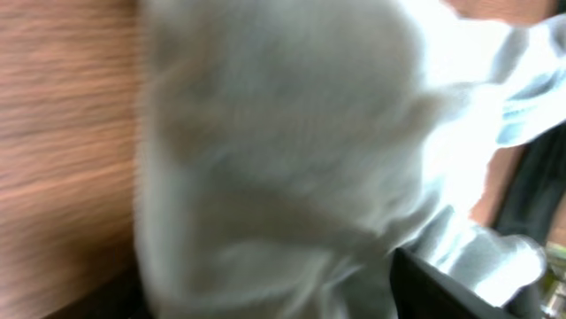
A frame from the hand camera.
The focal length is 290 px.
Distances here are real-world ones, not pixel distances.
Point (485, 47) to point (334, 55), how far?
105 mm
Find the distance between point (121, 144) and point (171, 272).
38 mm
Judging from the image, how far is point (223, 142) from point (491, 175)?
289 mm
Point (223, 142) or point (491, 175), farther from camera?
point (491, 175)
Need depth of point (121, 144) from the camera.
78 mm
Depth reading at point (334, 55)?
95 mm
Depth reading at point (171, 272)?
81 mm
What's the range from the camera to point (95, 193)?
78 mm
